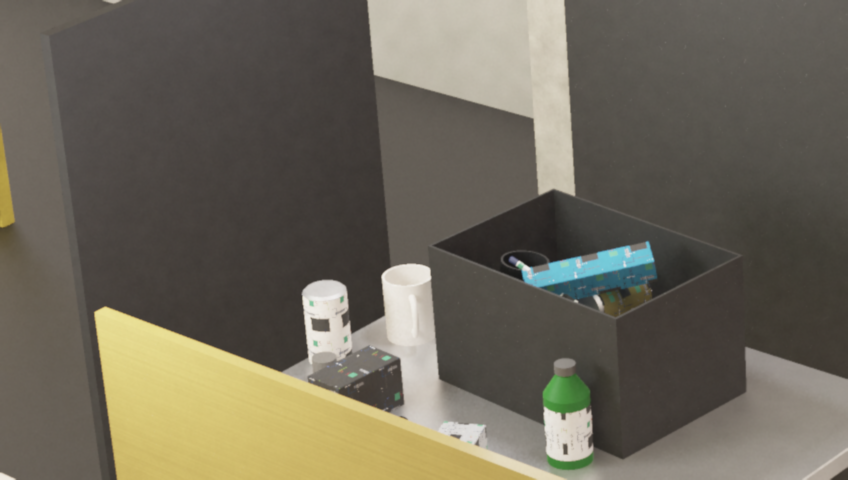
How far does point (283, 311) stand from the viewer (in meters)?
4.611

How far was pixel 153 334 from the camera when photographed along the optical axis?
3925 millimetres

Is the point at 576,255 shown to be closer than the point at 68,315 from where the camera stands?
Yes

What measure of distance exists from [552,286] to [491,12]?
11.287 ft

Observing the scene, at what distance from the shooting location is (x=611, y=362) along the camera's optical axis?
12.908ft

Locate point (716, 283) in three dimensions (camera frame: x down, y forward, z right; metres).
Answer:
(0.061, 4.026, 0.413)

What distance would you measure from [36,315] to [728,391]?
2.850 metres

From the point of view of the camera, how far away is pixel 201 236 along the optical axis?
4.429 m

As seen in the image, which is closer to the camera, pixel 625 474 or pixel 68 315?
pixel 625 474

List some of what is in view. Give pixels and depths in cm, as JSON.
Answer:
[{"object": "box", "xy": [596, 272], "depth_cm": 407.8}, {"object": "bottle", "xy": [568, 419], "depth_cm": 393.8}]

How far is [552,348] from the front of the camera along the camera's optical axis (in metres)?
4.021

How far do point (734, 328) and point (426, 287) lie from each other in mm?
508

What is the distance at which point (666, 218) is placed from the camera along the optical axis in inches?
182.72

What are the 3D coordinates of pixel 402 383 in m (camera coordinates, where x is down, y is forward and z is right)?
(0.210, 4.169, -0.031)

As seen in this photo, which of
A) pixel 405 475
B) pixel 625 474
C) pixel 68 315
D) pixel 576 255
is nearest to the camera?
pixel 405 475

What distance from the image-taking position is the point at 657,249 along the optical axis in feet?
13.701

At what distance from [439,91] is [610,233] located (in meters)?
3.490

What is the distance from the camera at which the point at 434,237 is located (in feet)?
22.495
